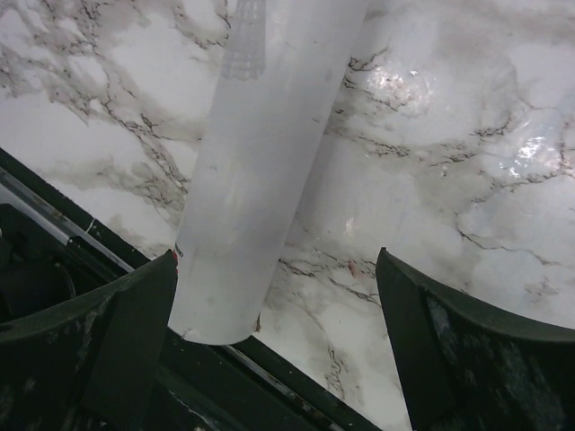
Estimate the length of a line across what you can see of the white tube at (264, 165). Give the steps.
Real size ~ 5.9 cm
Edges: (203, 143), (305, 180)
Apparent size = sqrt((305 - 203)**2 + (180 - 143)**2) = 109 px
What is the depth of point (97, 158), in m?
0.294
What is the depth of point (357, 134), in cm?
21.7
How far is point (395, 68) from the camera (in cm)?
20.3
